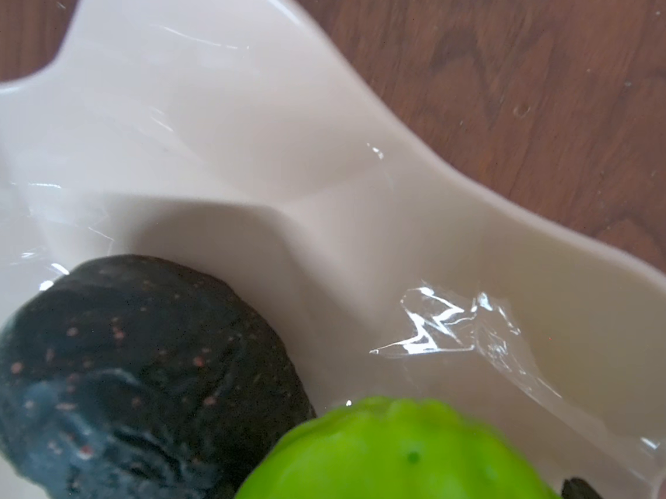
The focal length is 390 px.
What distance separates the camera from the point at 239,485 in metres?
0.093

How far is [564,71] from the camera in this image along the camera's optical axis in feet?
0.366

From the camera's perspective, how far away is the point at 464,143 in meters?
0.121

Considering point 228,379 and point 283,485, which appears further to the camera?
point 228,379

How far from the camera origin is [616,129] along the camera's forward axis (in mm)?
110

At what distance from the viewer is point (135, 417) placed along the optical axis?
0.087 metres

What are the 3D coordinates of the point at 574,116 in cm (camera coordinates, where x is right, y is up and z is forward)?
(7.5, 3.8, 11.2)

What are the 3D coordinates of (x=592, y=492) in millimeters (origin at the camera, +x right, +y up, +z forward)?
(52, -46, 68)

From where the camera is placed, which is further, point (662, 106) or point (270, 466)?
point (662, 106)

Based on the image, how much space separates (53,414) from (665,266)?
16.7cm

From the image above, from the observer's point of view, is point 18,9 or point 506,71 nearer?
point 506,71

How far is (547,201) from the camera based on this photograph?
11.7 centimetres

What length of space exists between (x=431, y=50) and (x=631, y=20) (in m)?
0.059

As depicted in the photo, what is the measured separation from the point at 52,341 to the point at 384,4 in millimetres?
117

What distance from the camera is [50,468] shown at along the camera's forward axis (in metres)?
0.090

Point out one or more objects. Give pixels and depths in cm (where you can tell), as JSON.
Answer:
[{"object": "pale peach fruit bowl", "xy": [224, 119]}, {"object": "dark bumpy avocado-like fruit", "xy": [133, 385], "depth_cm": 8.9}]

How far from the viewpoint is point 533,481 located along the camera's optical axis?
0.065 m

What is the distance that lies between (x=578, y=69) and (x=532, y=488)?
11.0 centimetres
